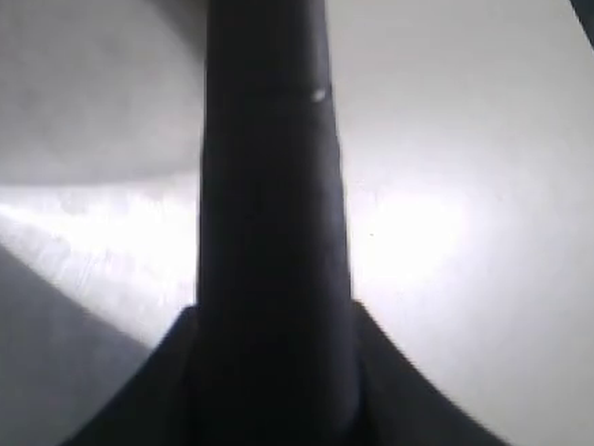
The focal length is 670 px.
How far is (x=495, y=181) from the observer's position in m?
0.43

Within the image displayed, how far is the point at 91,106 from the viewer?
0.679ft

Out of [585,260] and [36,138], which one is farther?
[585,260]

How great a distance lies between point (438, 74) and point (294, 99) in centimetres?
35.6

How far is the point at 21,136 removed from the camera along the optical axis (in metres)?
0.19

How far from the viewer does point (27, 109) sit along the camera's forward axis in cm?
19.0

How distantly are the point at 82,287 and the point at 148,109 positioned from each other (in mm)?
69

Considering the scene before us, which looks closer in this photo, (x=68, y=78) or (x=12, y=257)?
(x=12, y=257)

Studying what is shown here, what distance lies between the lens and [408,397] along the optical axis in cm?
8.2

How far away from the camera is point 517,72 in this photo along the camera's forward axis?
0.54 m

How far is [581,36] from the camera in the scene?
75.5 cm

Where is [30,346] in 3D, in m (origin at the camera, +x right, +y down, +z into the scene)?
(-0.067, 0.031, 0.169)

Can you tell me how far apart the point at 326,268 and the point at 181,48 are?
0.18 metres

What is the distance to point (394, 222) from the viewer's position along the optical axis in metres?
0.32

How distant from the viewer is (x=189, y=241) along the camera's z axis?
0.22m

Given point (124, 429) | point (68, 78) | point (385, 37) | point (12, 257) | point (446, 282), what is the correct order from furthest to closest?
point (385, 37) > point (446, 282) > point (68, 78) > point (12, 257) > point (124, 429)

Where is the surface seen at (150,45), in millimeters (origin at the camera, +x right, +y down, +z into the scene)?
(-53, -63, 234)

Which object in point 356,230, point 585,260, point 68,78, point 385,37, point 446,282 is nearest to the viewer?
point 68,78

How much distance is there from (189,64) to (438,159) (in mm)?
183

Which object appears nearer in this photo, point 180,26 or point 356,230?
point 180,26

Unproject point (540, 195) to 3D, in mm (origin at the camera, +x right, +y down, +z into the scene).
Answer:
(170, -20, 481)

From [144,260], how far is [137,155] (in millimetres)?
35

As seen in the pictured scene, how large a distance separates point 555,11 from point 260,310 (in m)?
0.72
